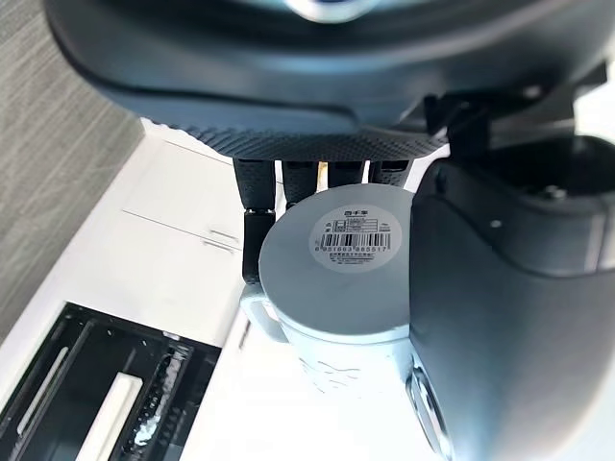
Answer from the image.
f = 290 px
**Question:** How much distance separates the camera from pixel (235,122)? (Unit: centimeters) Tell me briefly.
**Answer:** Close to 5.7 centimeters.

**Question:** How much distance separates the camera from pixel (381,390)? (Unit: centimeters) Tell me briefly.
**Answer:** Close to 9.1 centimeters.

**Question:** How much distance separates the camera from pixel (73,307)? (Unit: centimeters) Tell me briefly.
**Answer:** Close to 106.4 centimeters.

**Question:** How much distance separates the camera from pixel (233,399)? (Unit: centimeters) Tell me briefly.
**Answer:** Close to 109.7 centimeters.

